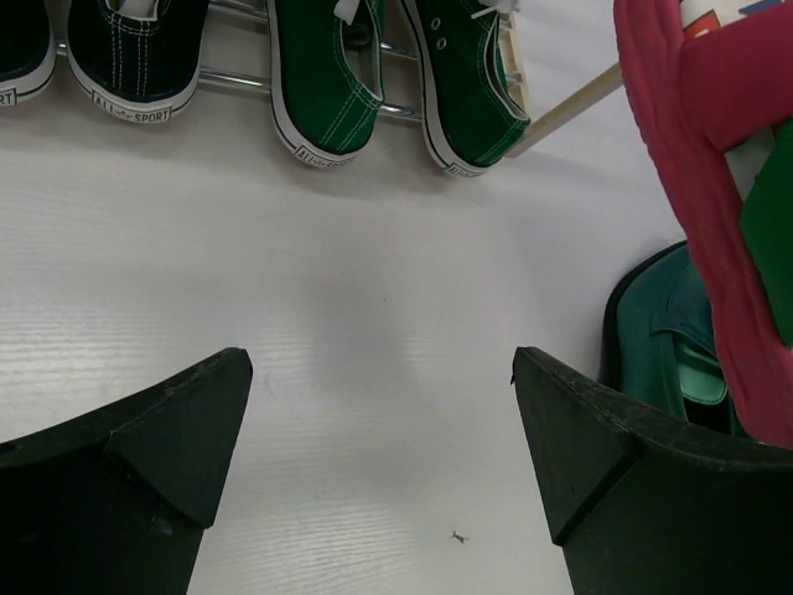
If something is placed just left of the black sneaker at (133, 48) in the picture, is it on the side of the black sneaker at (133, 48) that faces the green sneaker at (326, 98)?

No

If this photo were mirrored left-to-right, would the flip-flop strap at (734, 68) then appear to the left of the black sneaker at (133, 48)?

Yes

Would you be wrong to say the flip-flop strap at (734, 68) is in neither the centre nor the left of the picture?

No

Moving straight from the camera at a steady speed, which of the green sneaker at (326, 98) or the flip-flop strap at (734, 68) would be reached later?

The green sneaker

Towing the green sneaker at (326, 98) and the flip-flop strap at (734, 68) away from the lens together, is the flip-flop strap at (734, 68) the trailing one?

Yes

